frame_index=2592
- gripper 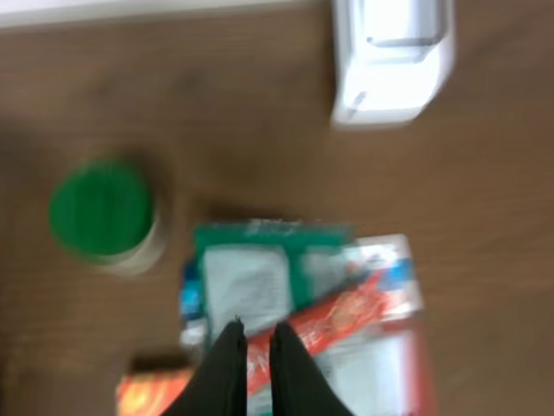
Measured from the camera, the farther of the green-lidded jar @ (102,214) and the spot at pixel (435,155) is the spot at pixel (435,155).
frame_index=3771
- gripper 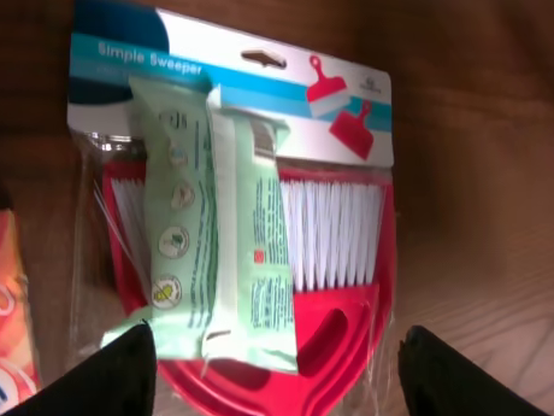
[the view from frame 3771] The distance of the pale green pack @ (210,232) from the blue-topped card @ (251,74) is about 10.1 centimetres.
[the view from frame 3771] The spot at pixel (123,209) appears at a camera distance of 18.5 centimetres.
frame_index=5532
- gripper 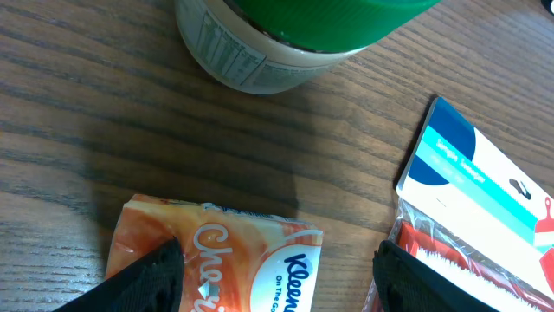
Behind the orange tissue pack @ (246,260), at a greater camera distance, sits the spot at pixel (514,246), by 9.3 centimetres.
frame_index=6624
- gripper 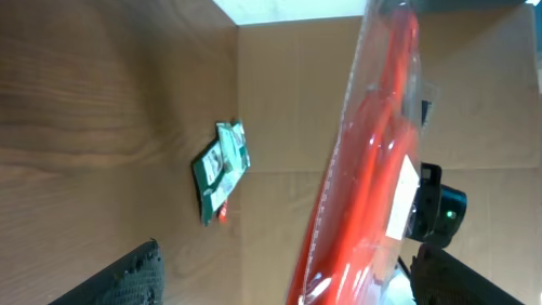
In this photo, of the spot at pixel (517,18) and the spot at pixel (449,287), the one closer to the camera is the spot at pixel (449,287).
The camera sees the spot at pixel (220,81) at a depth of 82.0 centimetres.
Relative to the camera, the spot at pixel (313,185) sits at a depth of 90.8 centimetres.
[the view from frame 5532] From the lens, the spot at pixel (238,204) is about 12.7 centimetres away.
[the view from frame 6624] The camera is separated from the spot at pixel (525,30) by 77.9 centimetres.
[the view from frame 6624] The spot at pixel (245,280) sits 94.7 centimetres from the camera.
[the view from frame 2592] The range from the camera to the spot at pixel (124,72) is 38.4 centimetres.
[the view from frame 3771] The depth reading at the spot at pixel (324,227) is 23.3 centimetres.
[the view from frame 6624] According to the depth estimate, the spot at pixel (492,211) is 83.0 centimetres from the camera.
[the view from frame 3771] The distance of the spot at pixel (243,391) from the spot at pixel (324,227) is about 10.0 centimetres.
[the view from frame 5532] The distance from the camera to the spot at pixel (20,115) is 10.0 centimetres.
